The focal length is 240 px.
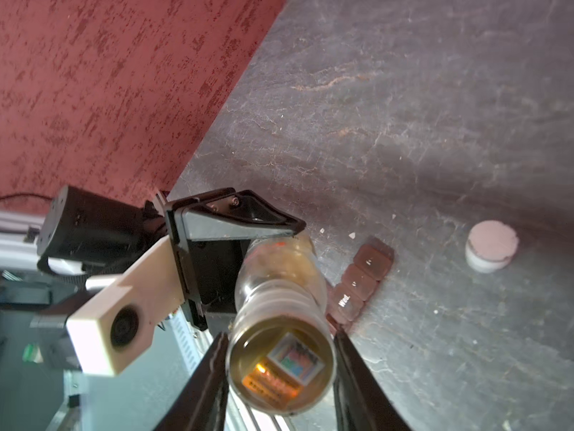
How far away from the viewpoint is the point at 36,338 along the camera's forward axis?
0.117 m

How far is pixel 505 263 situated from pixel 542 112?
17.0 cm

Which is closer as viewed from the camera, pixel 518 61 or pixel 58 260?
pixel 58 260

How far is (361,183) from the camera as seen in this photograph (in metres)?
0.367

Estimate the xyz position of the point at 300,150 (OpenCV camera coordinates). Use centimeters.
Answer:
(2.5, -11.4, 45.2)

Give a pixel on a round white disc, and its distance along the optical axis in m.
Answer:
(491, 250), 0.208 m

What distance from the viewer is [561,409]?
0.702ft

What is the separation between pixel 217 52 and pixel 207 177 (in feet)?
1.084

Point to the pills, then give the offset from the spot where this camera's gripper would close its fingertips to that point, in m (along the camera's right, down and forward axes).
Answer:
[288,370], offset (0.006, 0.001, -0.013)

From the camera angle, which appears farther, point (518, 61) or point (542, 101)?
point (518, 61)

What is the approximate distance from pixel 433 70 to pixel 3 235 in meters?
0.566

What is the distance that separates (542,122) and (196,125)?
711 mm

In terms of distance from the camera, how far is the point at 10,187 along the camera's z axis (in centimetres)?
51.1

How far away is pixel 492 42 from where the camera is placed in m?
0.323

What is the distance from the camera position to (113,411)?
1.741 feet

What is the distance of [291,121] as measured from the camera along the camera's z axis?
19.20 inches

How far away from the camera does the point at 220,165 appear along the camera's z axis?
1.905 feet

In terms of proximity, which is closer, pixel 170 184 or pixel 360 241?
pixel 360 241

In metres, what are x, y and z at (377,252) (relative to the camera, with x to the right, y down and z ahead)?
(0.111, 0.043, 0.305)
